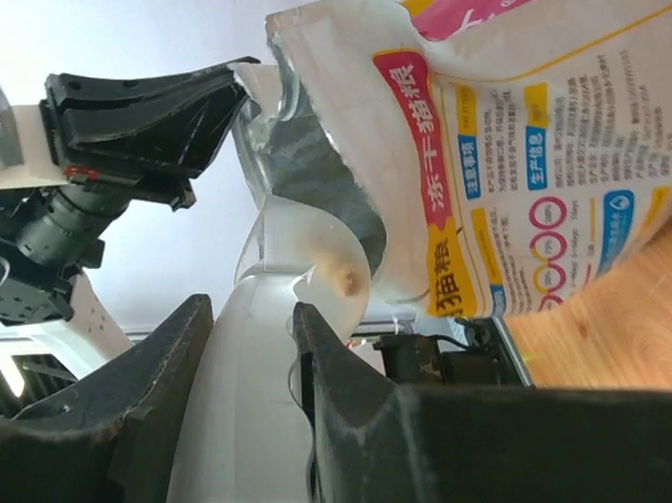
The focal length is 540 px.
The depth of the white handle at 249,369 is 4.3 inches.
Of the scoop bowl at 312,250 and the bag at 550,108, the one nearer the lens is the scoop bowl.
The camera depth at the surface at 571,142 is 10.8 inches.
